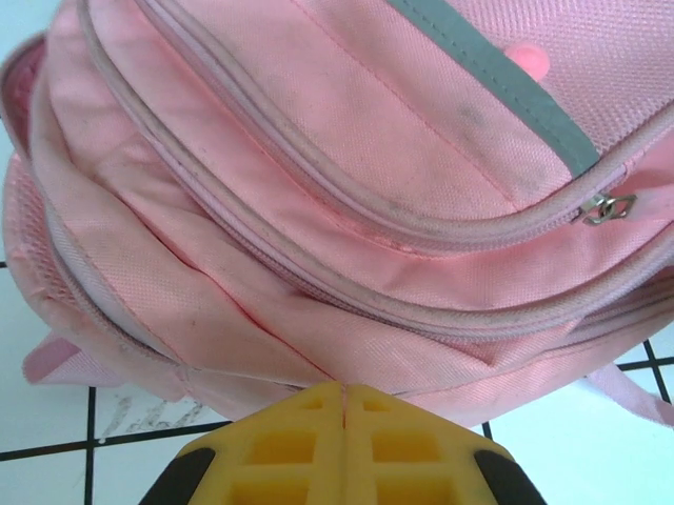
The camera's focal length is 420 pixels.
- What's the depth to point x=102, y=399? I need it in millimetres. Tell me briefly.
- In camera coordinates, point x=102, y=399 has a depth of 210 mm.
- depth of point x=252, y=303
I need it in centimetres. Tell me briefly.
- The camera sees point x=252, y=303 at a depth of 12.1 cm.
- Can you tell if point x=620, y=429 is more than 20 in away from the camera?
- Nope
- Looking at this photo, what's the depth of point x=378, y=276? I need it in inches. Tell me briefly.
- From where the picture was taken, point x=378, y=276 is about 4.6 in away.
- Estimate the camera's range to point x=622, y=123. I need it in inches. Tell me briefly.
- Seen from the camera, point x=622, y=123 lies at a depth of 4.3 in.
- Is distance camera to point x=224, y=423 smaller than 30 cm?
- Yep
